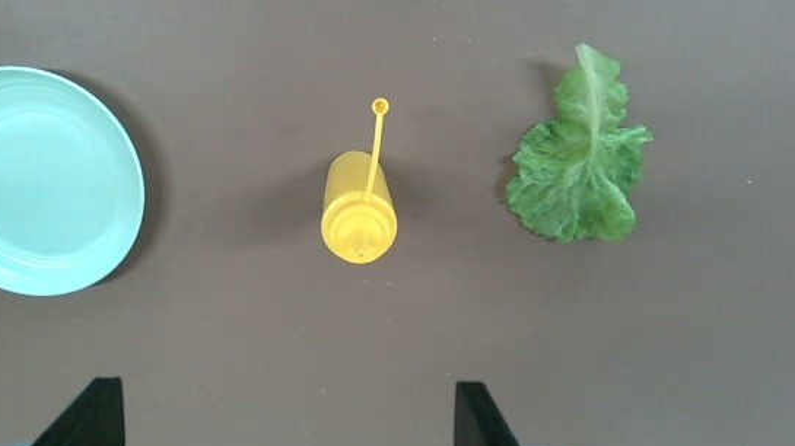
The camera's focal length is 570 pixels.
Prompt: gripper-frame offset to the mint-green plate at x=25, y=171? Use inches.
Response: left 9.9 inches / up 1.5 inches / forward 13.1 inches

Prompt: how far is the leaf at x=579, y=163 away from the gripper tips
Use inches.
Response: about 14.8 inches

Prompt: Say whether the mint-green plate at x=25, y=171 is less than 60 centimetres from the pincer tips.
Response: yes

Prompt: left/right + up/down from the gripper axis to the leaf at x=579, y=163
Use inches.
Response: right 8.6 inches / up 1.8 inches

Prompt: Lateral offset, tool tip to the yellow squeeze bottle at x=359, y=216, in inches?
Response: right 1.2 inches

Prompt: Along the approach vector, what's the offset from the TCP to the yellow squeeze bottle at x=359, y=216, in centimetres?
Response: about 18.1 centimetres

